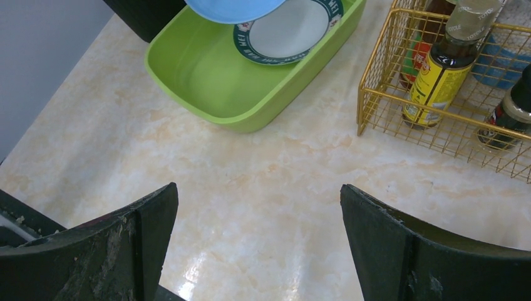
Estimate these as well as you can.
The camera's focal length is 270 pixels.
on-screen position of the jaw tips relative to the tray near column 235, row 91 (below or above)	below
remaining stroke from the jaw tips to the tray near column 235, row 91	31 cm
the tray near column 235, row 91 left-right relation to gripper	left
